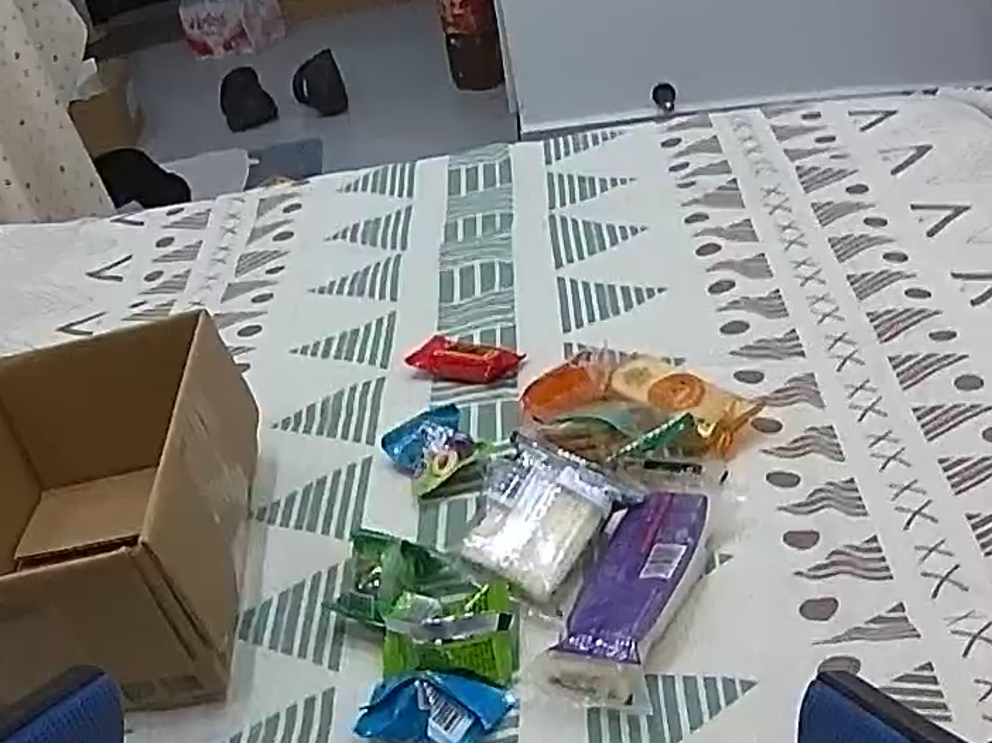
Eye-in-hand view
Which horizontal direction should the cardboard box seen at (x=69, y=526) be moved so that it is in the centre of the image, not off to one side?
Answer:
Right.
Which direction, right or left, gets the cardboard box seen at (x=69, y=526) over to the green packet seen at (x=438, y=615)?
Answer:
Right.
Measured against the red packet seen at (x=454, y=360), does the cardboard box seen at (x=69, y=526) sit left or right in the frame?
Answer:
Left.
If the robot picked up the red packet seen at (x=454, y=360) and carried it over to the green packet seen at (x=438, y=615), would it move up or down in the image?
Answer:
Down.
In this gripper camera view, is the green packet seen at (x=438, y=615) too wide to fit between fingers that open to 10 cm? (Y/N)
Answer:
N.
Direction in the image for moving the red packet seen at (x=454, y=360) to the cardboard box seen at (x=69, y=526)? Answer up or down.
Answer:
Down.
